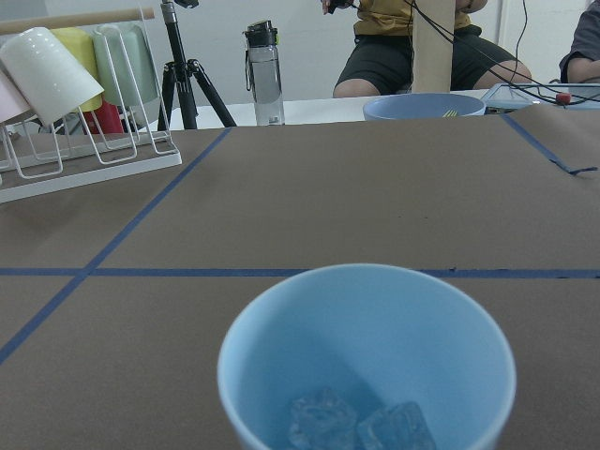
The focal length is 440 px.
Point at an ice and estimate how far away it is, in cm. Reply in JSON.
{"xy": [397, 427], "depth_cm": 15.5}
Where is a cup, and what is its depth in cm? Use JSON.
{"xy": [388, 337], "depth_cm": 15.6}
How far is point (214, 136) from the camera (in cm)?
64.3
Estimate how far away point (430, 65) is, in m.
1.136
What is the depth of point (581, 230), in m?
0.326
